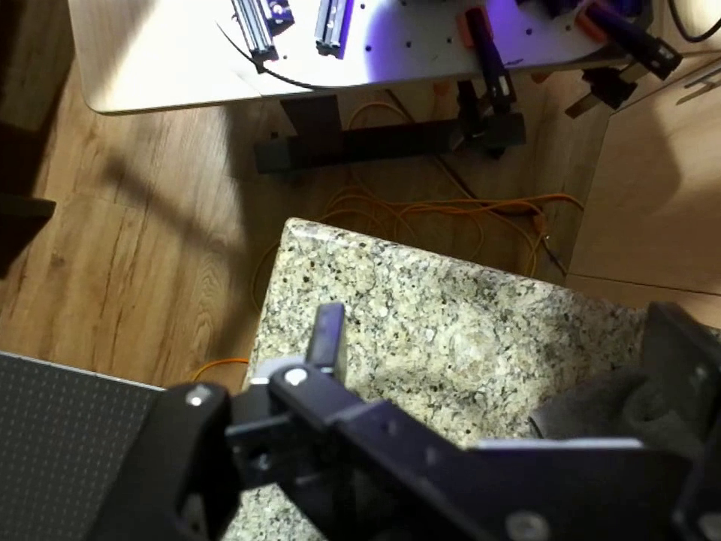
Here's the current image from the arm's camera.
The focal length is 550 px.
Any idea how far the grey towel @ (580, 409) is from point (586, 172), in millimetres? 1029
Camera-to-grey towel @ (580, 409) range, in millimetres? 573
Which one's further back, point (438, 180) or point (695, 377)? point (438, 180)
Range to point (586, 172), in millimetres? 1440
Depth of point (638, 151) from the viewer, in millimetres? 1142
Depth-wise, how much farther is point (233, 151) than point (644, 71), in millimetres? 893
So how far away from us is point (462, 311) in this picture, in millimetres? 589
